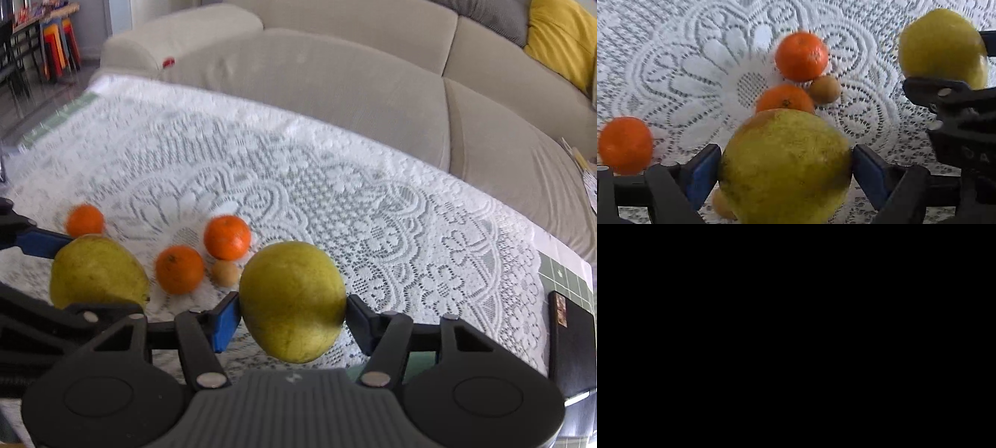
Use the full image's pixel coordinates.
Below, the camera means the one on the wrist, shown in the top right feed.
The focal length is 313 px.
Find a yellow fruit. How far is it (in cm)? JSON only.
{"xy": [784, 173], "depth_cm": 11.8}
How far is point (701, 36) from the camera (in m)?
0.30
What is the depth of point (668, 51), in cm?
29.1
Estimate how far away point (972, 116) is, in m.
0.11
